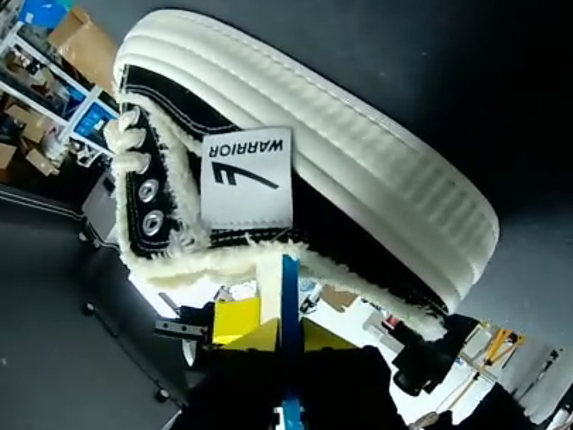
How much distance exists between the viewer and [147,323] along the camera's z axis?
10.735ft

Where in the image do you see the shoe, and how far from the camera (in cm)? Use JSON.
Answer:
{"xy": [280, 198], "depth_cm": 10.3}

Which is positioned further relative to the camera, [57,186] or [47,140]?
[57,186]

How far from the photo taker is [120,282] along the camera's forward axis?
3.33m

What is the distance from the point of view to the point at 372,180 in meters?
0.09

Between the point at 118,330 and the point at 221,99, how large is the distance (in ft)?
13.12

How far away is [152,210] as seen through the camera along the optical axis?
0.385 ft

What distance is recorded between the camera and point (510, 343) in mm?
2257

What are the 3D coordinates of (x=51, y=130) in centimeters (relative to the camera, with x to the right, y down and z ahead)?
(-220.0, -76.3, 205.9)

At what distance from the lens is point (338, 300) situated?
6.116 feet

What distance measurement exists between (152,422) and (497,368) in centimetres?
377.5

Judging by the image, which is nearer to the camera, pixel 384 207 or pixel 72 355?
pixel 384 207

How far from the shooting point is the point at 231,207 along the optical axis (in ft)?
0.35

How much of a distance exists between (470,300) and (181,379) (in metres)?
3.85

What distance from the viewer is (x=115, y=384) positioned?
2.49 m

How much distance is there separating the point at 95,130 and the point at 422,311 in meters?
3.22

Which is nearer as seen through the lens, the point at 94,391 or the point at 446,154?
the point at 446,154

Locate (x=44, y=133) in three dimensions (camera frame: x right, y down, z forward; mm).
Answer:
(-2219, -720, 1980)
